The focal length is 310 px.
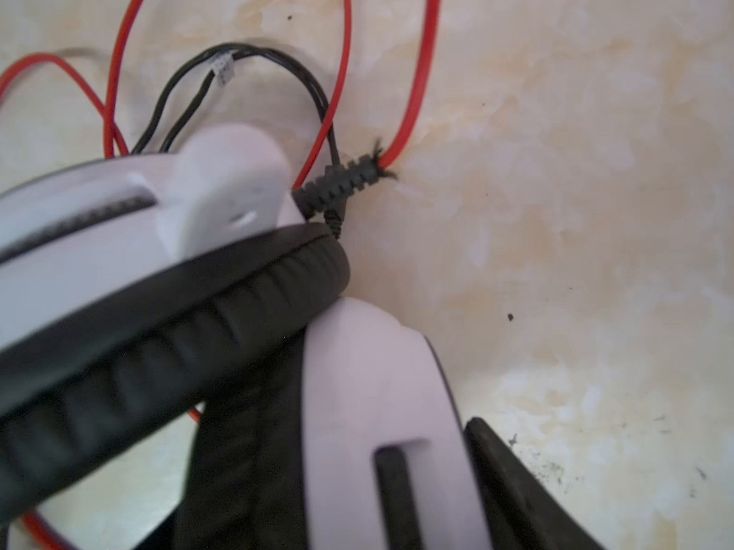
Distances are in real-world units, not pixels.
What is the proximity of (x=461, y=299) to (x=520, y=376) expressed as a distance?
4.3 cm

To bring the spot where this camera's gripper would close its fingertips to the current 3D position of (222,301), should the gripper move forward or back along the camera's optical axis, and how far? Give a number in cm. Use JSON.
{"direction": "back", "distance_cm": 4.3}

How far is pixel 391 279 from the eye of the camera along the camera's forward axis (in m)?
0.14

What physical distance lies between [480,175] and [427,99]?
4.3 cm

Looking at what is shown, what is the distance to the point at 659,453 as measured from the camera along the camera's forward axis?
148 millimetres

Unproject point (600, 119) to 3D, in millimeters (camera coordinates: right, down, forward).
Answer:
(114, -71, 150)

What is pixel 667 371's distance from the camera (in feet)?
0.49

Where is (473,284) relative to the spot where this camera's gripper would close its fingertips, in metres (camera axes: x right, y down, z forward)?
(0.052, -0.042, 0.049)

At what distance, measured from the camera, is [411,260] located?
0.14 metres

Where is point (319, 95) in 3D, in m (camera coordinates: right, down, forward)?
(-0.022, -0.080, 0.142)

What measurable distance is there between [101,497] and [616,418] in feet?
0.77

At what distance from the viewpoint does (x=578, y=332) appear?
147mm

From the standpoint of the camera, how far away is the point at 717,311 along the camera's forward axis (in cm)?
15.0

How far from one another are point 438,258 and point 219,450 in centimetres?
11.4

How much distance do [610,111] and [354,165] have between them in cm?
14.8

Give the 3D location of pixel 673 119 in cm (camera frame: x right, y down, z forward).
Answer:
(15.1, -7.2, 15.1)

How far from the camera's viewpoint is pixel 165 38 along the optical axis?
143mm

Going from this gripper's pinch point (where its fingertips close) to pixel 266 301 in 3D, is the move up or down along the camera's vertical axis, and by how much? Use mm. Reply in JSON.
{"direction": "up", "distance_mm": 41}

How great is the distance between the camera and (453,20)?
14.8 centimetres

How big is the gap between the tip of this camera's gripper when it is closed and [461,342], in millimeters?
69

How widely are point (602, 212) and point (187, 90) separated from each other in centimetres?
20.6

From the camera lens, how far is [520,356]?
0.15 meters
